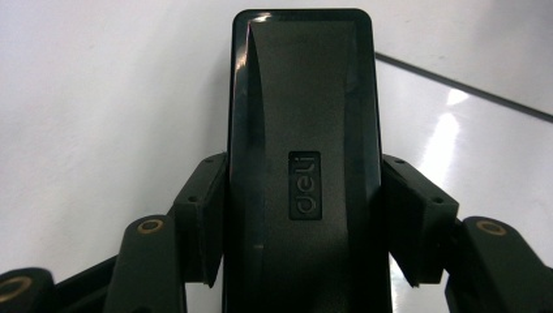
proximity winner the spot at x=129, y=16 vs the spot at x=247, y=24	The spot at x=247, y=24.
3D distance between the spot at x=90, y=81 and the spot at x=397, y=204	6 in.
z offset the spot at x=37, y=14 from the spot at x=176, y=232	3 in.
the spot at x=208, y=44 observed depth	6 in.
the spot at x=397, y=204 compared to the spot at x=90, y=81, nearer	The spot at x=397, y=204.
